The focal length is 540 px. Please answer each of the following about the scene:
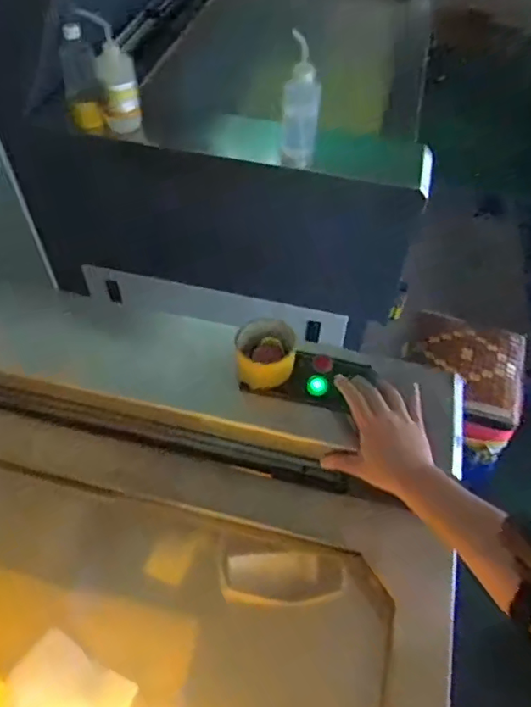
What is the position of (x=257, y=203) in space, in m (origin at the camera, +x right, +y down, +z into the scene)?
(-0.022, -0.403, 1.439)

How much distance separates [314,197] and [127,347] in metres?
0.67

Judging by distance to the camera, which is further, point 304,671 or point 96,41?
point 96,41

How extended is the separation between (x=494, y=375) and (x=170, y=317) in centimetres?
88.9

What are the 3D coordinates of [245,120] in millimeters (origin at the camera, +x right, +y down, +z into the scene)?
(-76, -889, 2055)

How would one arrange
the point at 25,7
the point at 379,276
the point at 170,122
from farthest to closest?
the point at 170,122
the point at 379,276
the point at 25,7

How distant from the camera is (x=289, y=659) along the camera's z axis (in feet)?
2.45

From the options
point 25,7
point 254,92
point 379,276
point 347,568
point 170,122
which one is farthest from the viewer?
point 170,122

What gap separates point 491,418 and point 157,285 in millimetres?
939

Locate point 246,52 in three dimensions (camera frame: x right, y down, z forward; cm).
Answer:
(-6.7, -106.1, 189.3)

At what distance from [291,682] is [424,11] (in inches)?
89.62

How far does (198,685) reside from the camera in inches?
30.72

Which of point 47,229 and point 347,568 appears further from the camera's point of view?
point 47,229

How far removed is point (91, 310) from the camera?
152.7 centimetres

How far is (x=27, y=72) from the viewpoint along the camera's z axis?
1082mm

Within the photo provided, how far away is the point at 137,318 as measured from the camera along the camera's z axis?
151.4 cm

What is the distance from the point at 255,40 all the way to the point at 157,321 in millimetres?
1117

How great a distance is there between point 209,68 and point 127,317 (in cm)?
107.1

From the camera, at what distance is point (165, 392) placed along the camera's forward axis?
5.270ft

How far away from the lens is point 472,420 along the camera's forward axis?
138.6cm

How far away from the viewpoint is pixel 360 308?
1488 millimetres

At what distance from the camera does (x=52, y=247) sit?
1433mm

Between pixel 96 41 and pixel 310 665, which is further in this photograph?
pixel 96 41
